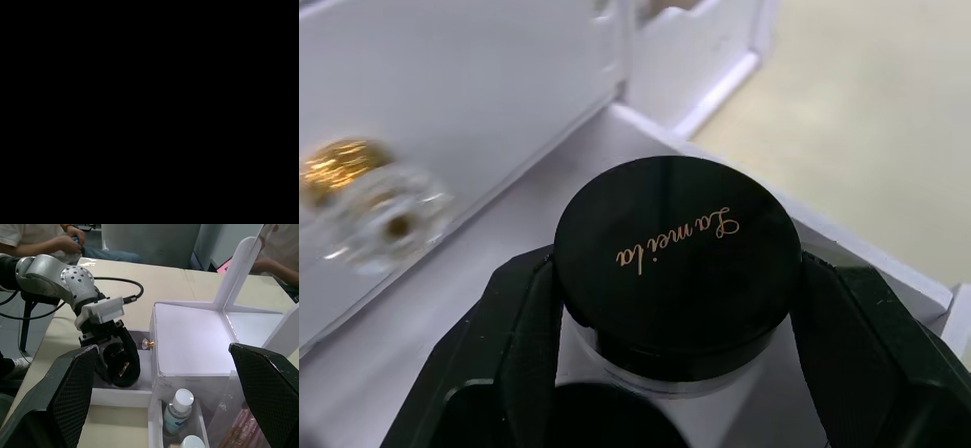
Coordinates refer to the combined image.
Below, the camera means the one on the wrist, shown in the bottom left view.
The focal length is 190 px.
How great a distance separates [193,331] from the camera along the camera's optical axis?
1.041 ft

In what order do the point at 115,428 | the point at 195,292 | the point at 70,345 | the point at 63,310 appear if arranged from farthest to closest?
the point at 195,292 → the point at 63,310 → the point at 70,345 → the point at 115,428

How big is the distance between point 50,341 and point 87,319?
173 millimetres

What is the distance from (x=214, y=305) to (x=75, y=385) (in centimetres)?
33.9

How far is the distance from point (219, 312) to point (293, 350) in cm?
16.5

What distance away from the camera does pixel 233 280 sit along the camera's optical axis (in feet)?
1.062

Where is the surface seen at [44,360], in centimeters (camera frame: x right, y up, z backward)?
(-20.4, -4.7, -37.3)

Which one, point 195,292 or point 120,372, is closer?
point 120,372

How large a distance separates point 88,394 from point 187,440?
0.153m

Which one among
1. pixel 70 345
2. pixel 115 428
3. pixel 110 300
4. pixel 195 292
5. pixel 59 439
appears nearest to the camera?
pixel 59 439

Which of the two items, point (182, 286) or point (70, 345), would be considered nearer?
point (70, 345)

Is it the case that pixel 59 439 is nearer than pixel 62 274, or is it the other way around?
pixel 59 439

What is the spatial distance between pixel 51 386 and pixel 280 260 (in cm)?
123.9

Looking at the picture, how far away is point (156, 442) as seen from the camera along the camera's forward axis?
25.6 cm

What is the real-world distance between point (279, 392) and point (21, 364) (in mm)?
1250

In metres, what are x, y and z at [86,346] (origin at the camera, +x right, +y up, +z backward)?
(-0.031, -0.005, -0.095)

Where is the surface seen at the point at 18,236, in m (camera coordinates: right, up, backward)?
(-0.564, 0.430, -0.811)

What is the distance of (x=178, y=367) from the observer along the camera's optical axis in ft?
0.849

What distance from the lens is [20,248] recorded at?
829 mm

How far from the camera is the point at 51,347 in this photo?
39.7 centimetres

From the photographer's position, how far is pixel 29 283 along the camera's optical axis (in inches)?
12.14

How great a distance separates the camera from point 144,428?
31.0 cm

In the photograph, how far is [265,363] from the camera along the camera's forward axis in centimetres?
7.5
